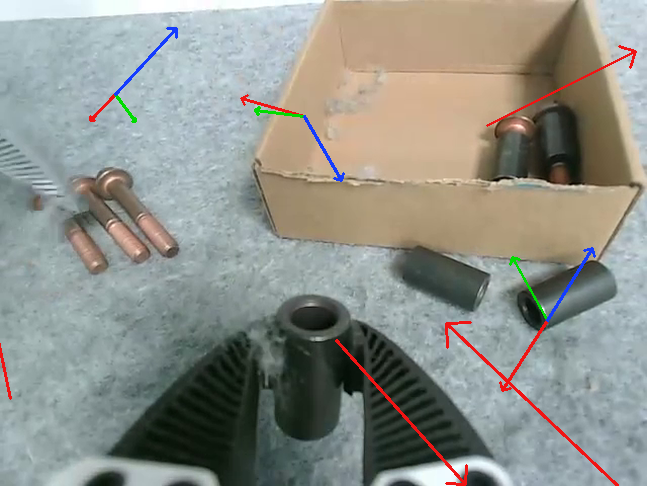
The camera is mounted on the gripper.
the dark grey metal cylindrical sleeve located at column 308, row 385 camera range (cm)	11.4
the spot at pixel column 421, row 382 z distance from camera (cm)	9.9
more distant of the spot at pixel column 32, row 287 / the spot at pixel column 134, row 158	spot at pixel column 134, row 158
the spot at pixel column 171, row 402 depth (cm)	8.9
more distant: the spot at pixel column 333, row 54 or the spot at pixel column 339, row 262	spot at pixel column 333, row 54
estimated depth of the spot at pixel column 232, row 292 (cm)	22.0
